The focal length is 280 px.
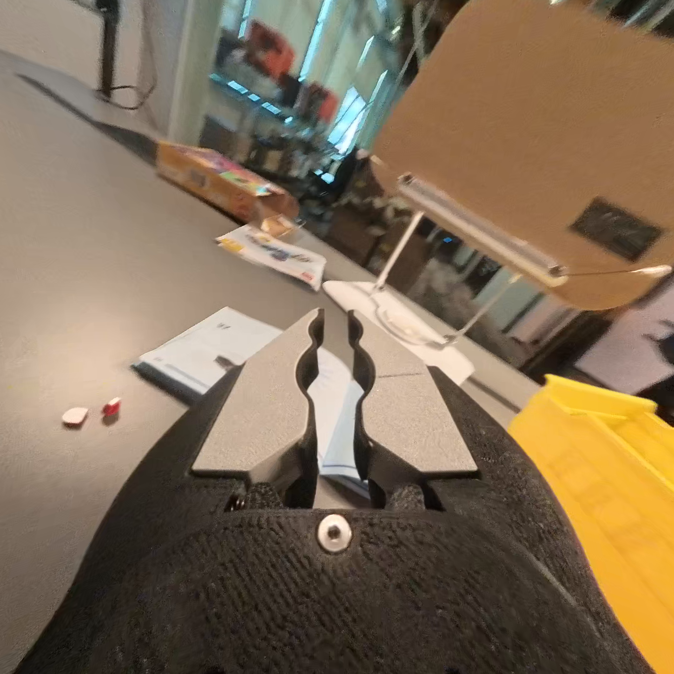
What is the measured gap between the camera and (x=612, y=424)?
0.31 m

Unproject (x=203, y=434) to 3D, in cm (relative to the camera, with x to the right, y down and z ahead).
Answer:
(-3.4, 2.5, 7.2)

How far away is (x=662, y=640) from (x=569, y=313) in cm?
486.4

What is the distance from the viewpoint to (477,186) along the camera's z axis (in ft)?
1.06

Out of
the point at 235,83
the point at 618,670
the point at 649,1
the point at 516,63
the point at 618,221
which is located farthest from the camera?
the point at 235,83

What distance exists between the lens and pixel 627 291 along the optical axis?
0.28 metres

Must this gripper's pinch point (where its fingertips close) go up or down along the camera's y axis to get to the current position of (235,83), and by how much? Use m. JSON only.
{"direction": "up", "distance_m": 2.617}

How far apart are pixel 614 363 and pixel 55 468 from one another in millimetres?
4615

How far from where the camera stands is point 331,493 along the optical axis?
172 mm

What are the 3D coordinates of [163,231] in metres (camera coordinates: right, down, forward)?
(-0.191, -0.117, 0.312)

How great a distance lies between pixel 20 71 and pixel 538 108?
80.5 cm

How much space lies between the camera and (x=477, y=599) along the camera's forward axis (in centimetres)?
4.3

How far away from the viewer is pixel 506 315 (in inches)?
154.80

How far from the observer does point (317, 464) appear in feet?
0.58

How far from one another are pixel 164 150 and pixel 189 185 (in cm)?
5.3

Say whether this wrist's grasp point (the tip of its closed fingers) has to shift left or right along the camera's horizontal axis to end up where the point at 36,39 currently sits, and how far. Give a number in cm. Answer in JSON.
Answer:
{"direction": "left", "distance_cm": 210.8}

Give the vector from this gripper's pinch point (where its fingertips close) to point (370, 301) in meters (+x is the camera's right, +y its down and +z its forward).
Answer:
(0.052, -0.041, 0.286)

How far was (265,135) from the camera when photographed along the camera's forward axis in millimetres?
4234

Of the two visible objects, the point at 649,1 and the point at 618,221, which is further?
the point at 649,1

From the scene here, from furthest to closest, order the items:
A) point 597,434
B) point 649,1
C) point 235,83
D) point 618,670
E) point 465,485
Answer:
point 235,83 → point 649,1 → point 597,434 → point 465,485 → point 618,670

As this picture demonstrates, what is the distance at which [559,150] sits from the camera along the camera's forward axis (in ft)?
0.98

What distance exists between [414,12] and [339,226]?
11.332 feet

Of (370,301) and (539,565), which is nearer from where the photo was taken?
(539,565)

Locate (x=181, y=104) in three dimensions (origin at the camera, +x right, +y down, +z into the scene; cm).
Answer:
(-155.8, -232.4, 283.1)

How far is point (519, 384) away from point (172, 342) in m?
0.53

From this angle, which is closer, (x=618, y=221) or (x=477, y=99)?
(x=618, y=221)

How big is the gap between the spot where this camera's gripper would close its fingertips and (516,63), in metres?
0.38
